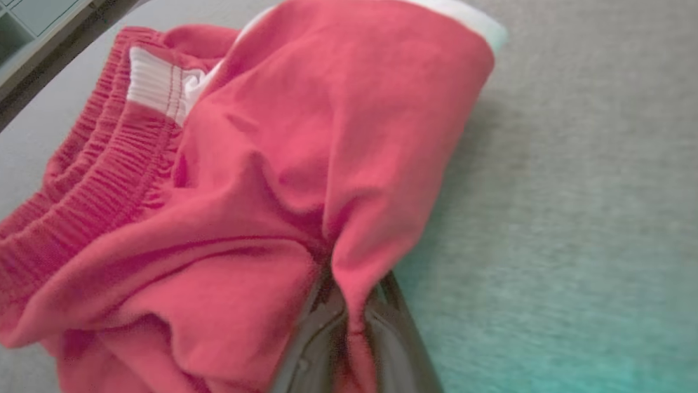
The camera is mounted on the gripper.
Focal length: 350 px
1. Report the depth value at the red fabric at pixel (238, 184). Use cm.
9 cm
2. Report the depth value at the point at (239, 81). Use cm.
11 cm
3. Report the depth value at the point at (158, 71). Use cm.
14 cm
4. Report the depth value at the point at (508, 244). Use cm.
9 cm
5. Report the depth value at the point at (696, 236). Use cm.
8 cm
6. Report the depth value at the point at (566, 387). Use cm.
7 cm
